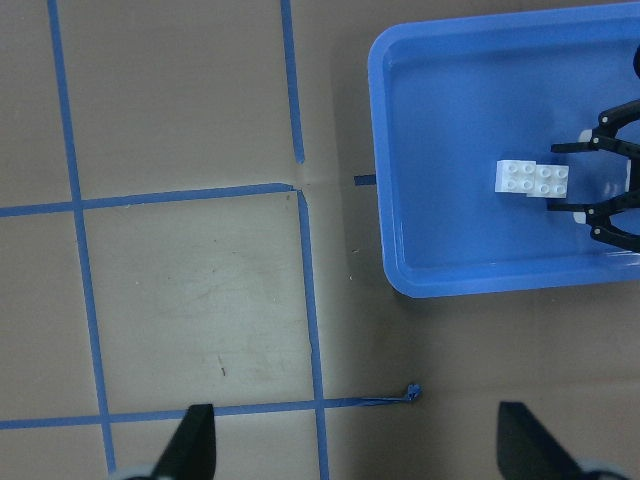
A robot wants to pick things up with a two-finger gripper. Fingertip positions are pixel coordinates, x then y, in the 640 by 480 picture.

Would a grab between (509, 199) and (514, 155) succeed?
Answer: Yes

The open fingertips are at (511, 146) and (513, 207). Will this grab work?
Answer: Yes

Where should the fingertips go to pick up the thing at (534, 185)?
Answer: [[526, 207], [530, 152]]

